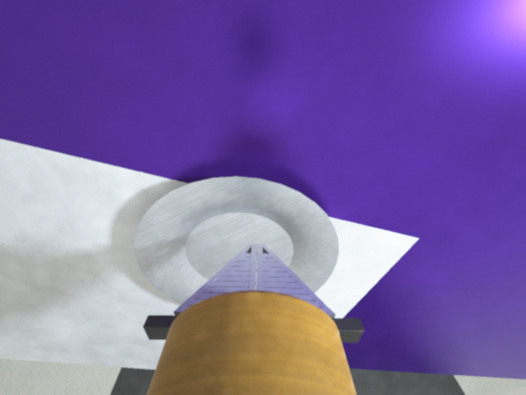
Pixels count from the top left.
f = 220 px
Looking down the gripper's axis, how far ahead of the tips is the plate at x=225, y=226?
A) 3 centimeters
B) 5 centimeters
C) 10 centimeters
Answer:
A
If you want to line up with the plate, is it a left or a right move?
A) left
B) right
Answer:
A
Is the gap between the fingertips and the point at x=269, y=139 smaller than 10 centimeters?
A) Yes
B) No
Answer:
A
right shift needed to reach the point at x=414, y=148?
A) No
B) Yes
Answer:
B
